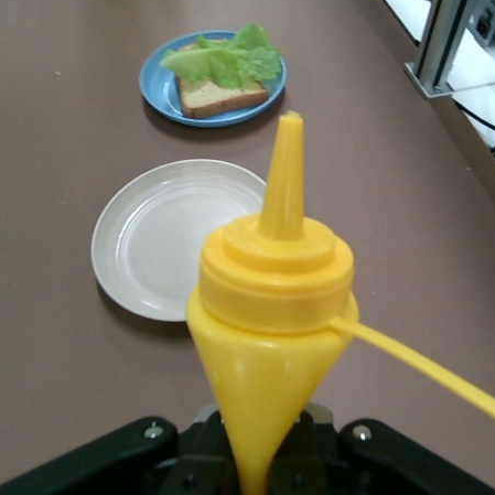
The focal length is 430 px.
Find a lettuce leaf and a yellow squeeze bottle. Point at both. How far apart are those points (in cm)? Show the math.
Lettuce leaf: pixel (246, 58), depth ≈ 56.7 cm
Yellow squeeze bottle: pixel (275, 277), depth ≈ 9.5 cm
Difference in the image plane ≈ 25.1 cm
Depth difference = 56.7 - 9.5 = 47.2 cm
Total distance = sqrt(difference in the image plane^2 + depth difference^2) = sqrt(25.1^2 + 47.2^2) = 53.5 cm
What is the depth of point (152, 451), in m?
0.103
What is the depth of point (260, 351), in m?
0.095
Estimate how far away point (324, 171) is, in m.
0.523
